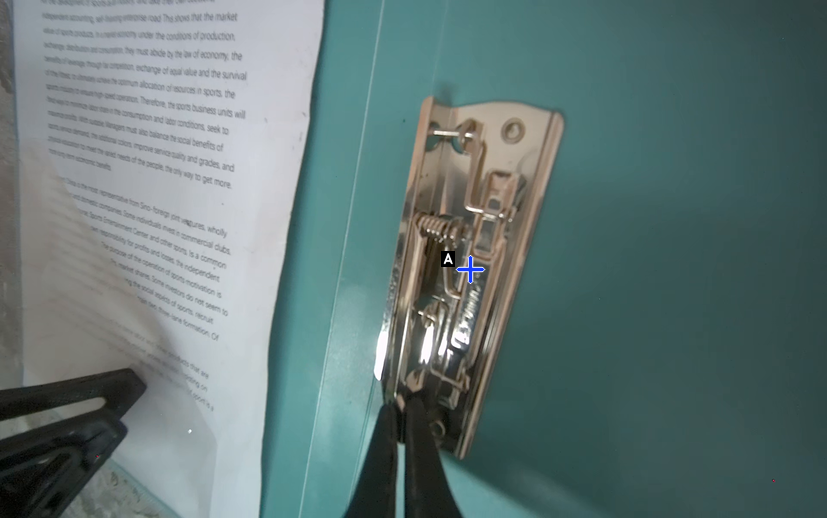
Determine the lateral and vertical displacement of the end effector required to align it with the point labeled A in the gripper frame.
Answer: Move the gripper 2.2 cm to the right and 4.9 cm up.
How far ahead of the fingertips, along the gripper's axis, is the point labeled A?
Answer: 0.6 cm or so.
